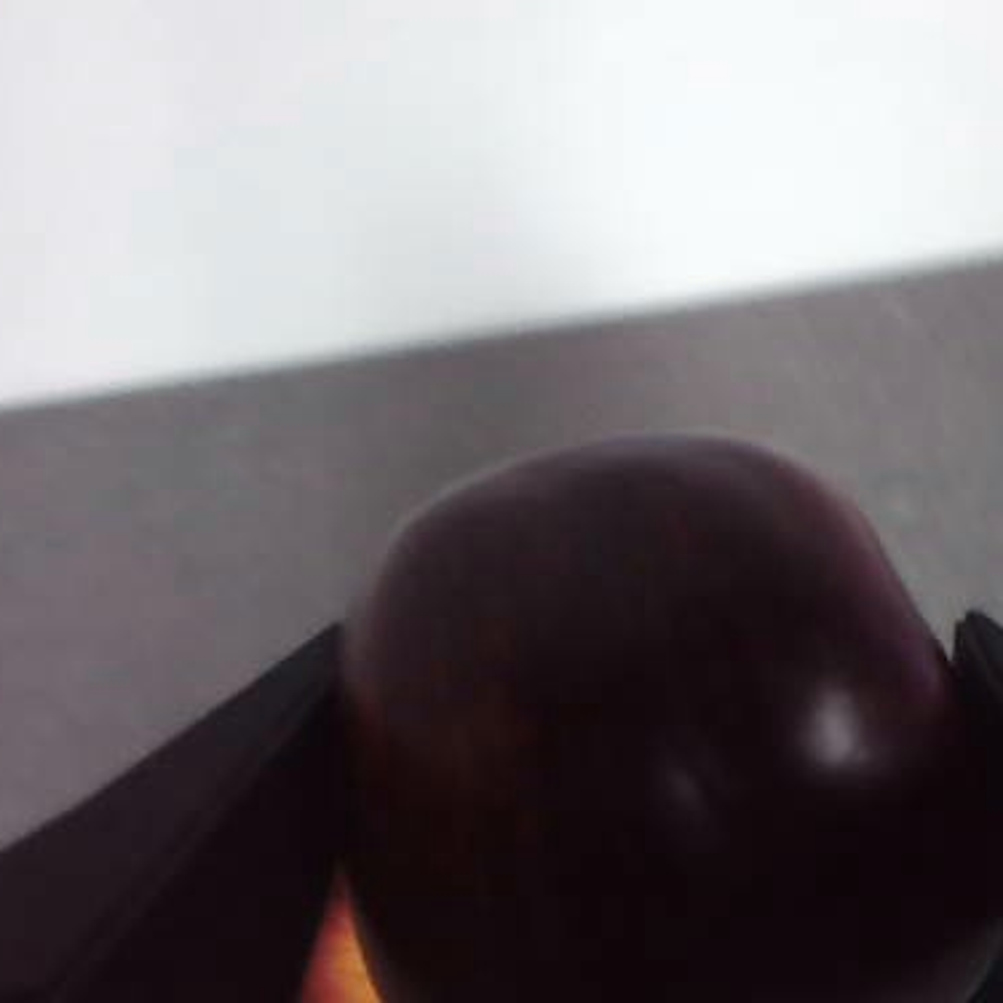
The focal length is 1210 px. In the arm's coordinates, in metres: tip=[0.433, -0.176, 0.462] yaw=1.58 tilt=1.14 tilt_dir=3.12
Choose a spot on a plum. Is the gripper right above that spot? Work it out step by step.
Plum: pixel (659, 723)
Spot straight below the gripper: (674, 654)
Error right in the image ≈ -0.002 m
Error up in the image ≈ -0.023 m
Image right, in the arm's axes = (cos(yaw), sin(yaw)) = (cos(1.58), sin(1.58)) = (-0.009, 1.000)
Image up, in the arm's axes = (-sin(yaw), cos(yaw)) = (-1.000, -0.009)
Move = error right * image right + error up * image up = -0.002 * (-0.009, 1.000) + (-0.023) * (-1.000, -0.009) = (0.023, -0.002) m
Goal = tip + move = (0.433, -0.176) + (0.023, -0.002) = (0.456, -0.178) m
Distance to move = sqrt(0.023^2 + (-0.002)^2) = 0.023 m
Lined up (within 0.02 m)? 0.023 >= 0.02, so no
